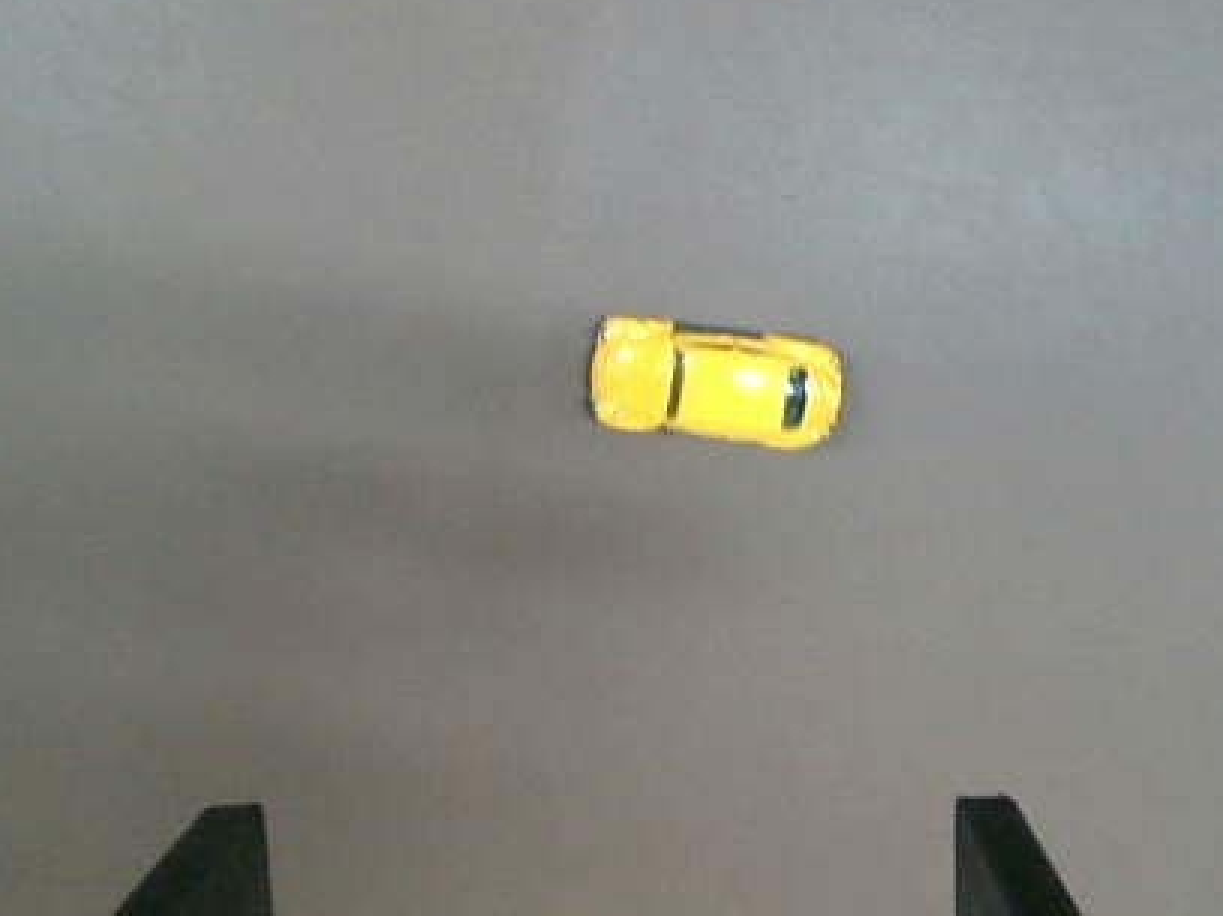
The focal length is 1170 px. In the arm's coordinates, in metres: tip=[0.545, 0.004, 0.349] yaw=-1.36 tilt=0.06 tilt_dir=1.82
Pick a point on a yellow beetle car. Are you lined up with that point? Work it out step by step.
Yellow beetle car: at (728, 385)
Spot straight below the gripper: (711, 431)
Error right in the picture ≈ 0.009 m
Error up in the picture ≈ 0.026 m
Picture right, in the arm's axes = (cos(yaw), sin(yaw)) = (cos(-1.36), sin(-1.36)) = (0.209, -0.978)
Picture up, in the arm's axes = (-sin(yaw), cos(yaw)) = (0.978, 0.209)
Move = error right · picture right + error up · picture up = 0.009 · (0.209, -0.978) + 0.026 · (0.978, 0.209) = (0.027, -0.003) m
Goal = tip + move = (0.545, 0.004) + (0.027, -0.003) = (0.572, 0.001) m
Length of the move = √(0.027² + (-0.003)²) = 0.027 m
Lined up (within 0.02 m)? 0.027 ≥ 0.02, so no
